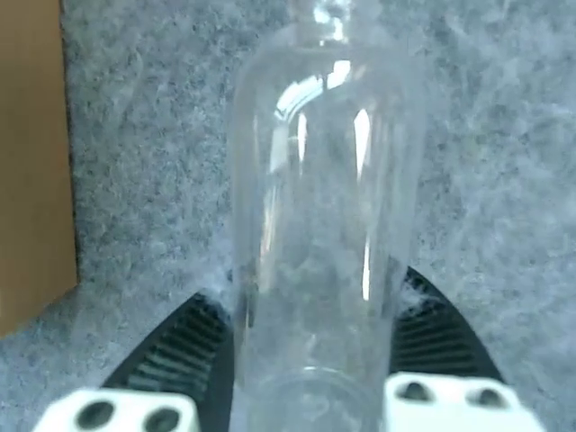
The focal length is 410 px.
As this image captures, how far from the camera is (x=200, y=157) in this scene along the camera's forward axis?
5.49 inches

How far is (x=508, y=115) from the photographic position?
4.77 inches

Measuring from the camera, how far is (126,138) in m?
0.142

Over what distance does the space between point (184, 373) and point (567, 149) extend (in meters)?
0.122

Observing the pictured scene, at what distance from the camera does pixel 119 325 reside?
16.2 centimetres

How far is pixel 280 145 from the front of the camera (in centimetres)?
12.6

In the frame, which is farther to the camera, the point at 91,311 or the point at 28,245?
the point at 91,311

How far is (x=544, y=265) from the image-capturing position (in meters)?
0.130

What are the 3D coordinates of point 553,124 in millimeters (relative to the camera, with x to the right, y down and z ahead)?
(78, -27, 120)

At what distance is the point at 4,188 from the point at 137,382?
71mm

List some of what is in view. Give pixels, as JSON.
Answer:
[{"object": "clear cylindrical bottle", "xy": [319, 225]}]

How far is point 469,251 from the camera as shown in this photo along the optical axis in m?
0.133

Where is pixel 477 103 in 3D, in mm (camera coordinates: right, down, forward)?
(56, -34, 122)

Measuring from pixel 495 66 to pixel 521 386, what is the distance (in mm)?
107

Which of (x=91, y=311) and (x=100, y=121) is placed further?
(x=91, y=311)

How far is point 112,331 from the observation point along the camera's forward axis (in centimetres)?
16.3

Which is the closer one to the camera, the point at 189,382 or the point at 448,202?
the point at 189,382

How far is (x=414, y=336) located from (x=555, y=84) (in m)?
0.084
